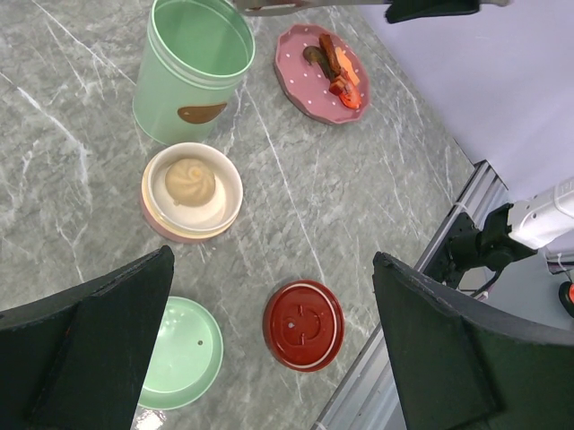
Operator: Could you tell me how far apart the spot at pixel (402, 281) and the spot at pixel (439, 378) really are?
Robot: 1.3 in
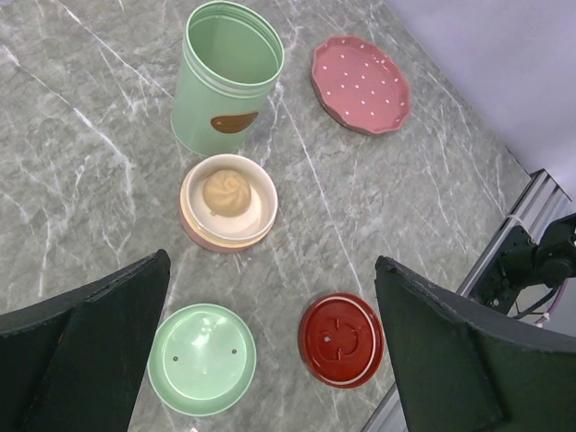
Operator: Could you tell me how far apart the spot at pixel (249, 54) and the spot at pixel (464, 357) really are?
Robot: 16.9 in
